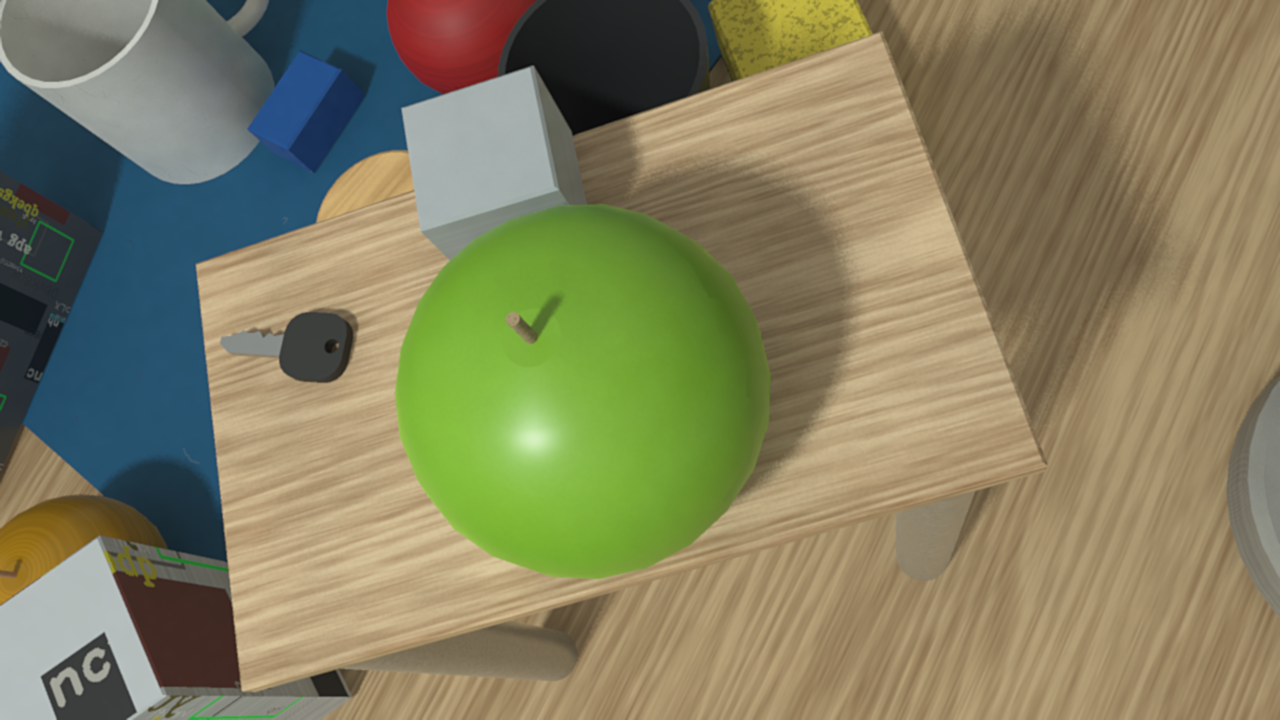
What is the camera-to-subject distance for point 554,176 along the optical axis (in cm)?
24.8

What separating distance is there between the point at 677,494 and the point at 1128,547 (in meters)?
0.29

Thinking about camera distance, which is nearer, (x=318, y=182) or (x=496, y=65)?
(x=496, y=65)

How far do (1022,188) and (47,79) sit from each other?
45.3 cm

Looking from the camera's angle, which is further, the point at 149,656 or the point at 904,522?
the point at 149,656

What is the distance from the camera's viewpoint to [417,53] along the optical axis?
492mm

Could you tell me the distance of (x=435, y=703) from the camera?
46.1 centimetres

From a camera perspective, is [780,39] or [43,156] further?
[43,156]

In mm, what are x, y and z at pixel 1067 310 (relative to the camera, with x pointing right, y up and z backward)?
(176, 20, -451)

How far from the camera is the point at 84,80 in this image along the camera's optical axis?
1.561 feet

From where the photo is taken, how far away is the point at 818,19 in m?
0.47

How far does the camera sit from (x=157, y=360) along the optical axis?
53.9cm

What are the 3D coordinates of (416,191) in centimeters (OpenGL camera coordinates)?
(-5.2, 3.9, -25.4)

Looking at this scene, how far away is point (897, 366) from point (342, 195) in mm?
245

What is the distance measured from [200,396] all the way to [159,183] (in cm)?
12.4

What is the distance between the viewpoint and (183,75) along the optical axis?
0.51 metres

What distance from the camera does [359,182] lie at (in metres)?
0.41
